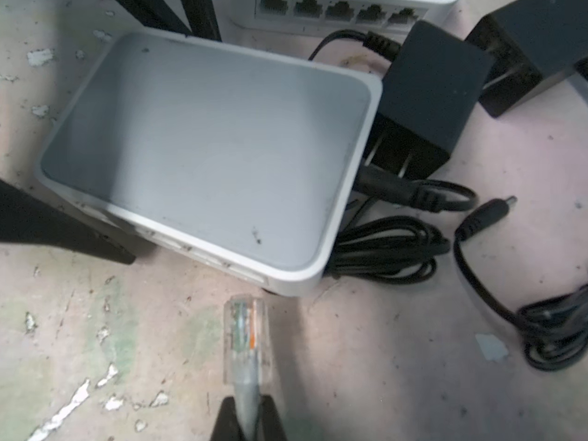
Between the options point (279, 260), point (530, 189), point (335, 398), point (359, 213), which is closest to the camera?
point (279, 260)

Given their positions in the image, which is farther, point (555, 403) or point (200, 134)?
point (555, 403)

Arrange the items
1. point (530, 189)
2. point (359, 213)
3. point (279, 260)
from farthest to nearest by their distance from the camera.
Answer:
point (530, 189)
point (359, 213)
point (279, 260)

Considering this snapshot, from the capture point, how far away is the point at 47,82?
0.428ft

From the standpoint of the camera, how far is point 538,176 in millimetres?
160

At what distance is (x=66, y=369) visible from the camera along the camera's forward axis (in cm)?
9.9

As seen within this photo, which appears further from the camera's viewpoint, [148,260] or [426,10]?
[426,10]

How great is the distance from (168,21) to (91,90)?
0.145 feet

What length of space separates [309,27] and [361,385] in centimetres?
15.0

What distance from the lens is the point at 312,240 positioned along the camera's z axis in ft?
0.295

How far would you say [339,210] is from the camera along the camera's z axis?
0.092m

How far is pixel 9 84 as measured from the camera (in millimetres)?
127

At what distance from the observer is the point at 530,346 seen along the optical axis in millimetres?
131

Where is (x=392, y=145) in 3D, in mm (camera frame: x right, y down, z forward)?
(37, -27, 131)

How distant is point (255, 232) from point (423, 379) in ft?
0.275

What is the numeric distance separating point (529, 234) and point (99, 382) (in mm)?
179

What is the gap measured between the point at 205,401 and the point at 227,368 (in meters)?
0.034

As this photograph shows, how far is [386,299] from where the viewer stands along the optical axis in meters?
0.129

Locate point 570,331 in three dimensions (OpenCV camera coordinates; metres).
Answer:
(0.095, 0.037, 0.126)

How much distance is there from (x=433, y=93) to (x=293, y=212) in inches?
3.00

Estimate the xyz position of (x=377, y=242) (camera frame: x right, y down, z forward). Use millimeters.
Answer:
(29, 8, 121)

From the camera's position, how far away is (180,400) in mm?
103
